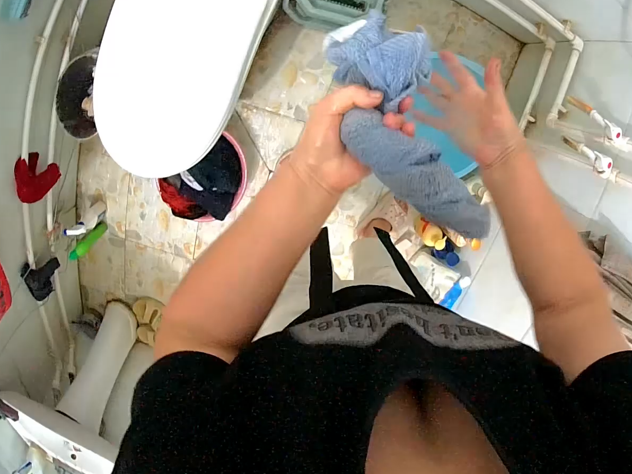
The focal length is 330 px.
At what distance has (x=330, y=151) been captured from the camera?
0.866 feet

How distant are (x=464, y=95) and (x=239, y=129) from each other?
808 millimetres

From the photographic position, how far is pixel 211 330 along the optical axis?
0.759ft

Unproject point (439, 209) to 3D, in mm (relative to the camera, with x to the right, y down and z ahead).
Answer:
(104, -23, 261)

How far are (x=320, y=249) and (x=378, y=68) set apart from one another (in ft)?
1.00

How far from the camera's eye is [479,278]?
0.90 m

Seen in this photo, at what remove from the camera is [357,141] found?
0.790ft

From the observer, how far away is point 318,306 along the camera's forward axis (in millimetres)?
390

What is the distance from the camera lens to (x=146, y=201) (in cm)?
104.4

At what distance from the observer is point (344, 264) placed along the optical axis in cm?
118.6

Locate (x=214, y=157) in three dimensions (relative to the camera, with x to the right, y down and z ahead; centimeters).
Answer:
(-30.2, -22.2, 89.6)

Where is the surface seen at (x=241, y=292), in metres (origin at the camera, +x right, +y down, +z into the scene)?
(-0.057, 0.042, 0.242)

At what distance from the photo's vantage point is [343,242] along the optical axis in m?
1.16

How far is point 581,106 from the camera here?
46.0cm
